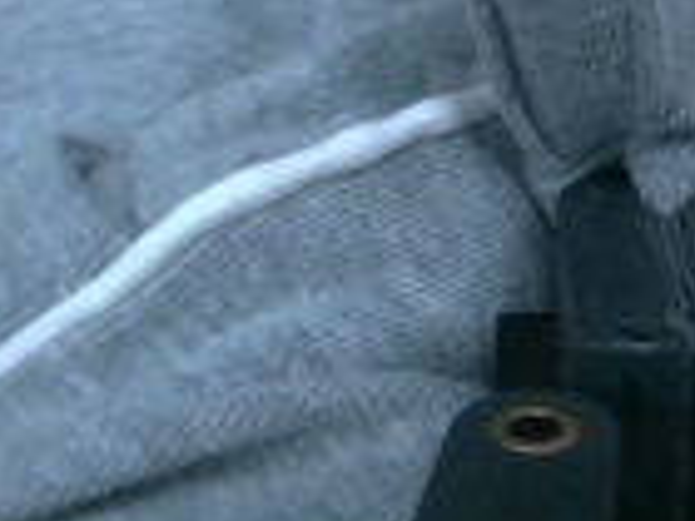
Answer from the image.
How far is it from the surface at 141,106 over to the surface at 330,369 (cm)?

roughly 5.1 centimeters

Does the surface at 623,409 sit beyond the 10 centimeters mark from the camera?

no

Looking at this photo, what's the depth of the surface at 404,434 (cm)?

roughly 10.4 centimeters

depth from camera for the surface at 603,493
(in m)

roughly 0.063 meters

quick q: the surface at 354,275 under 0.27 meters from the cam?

yes

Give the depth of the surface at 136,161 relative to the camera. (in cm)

roughly 13.1 centimeters

